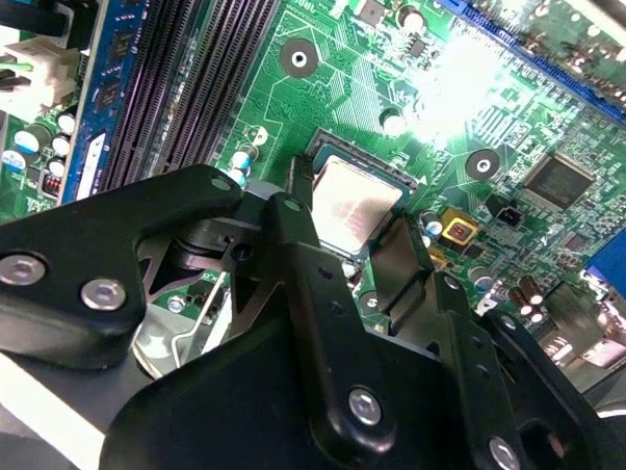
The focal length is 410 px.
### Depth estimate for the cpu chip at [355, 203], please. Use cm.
About 14.8 centimeters

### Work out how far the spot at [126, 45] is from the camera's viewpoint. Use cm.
About 11.3 centimeters

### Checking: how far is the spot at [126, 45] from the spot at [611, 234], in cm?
About 18.6 centimeters

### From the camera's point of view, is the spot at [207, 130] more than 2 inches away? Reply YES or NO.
YES

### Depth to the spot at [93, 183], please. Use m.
About 0.139 meters

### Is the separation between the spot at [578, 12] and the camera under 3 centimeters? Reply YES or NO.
NO

